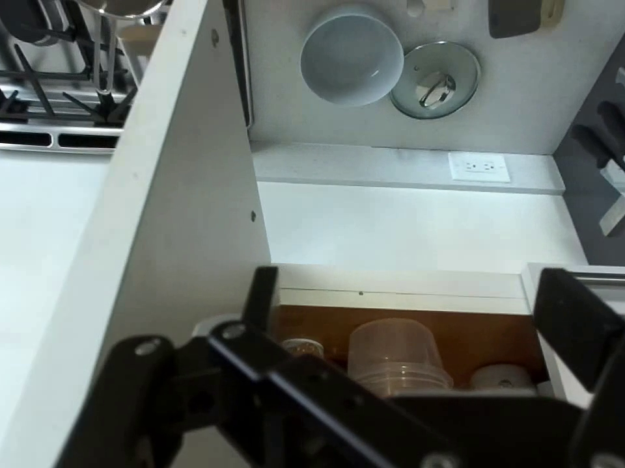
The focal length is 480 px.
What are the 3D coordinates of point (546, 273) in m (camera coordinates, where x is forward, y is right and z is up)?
(0.154, 0.076, -0.013)

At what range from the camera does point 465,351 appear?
1.875ft

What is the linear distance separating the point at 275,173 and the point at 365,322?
1.822ft

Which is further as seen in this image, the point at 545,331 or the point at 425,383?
the point at 425,383

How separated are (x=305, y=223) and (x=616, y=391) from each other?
2.814 feet

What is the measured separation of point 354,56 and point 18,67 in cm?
61.9

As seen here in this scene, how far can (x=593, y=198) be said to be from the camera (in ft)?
2.98

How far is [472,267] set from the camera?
35.61 inches

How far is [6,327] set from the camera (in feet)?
2.54

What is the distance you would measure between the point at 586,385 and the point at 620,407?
55mm

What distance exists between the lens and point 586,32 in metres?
0.83

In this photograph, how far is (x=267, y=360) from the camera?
0.337 ft

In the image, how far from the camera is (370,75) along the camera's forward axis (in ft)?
2.84

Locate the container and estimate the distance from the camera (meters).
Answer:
(395, 350), 0.478 meters

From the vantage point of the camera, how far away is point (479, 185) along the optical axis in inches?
39.77

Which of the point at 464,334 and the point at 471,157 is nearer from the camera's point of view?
the point at 464,334

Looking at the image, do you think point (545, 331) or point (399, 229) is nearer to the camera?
point (545, 331)

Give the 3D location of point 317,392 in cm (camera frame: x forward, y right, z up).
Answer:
(8.7, 0.1, -2.9)
